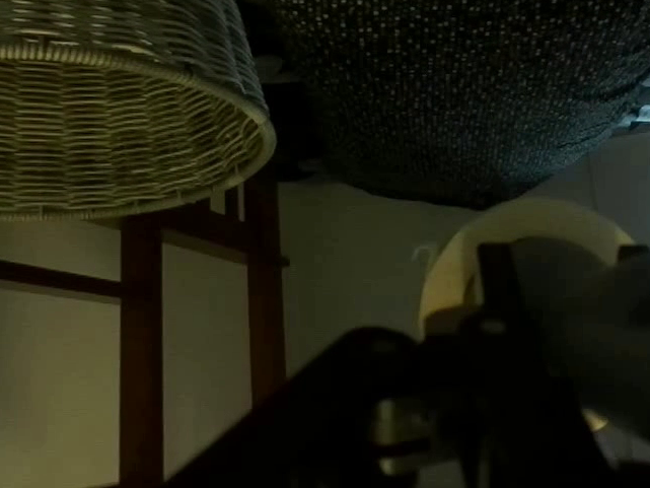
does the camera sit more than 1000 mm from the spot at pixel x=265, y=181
yes
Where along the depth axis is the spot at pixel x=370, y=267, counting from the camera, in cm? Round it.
approx. 151 cm
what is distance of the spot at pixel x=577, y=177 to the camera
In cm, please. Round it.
approx. 140 cm
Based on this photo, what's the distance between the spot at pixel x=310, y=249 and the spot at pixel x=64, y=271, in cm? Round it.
approx. 58 cm
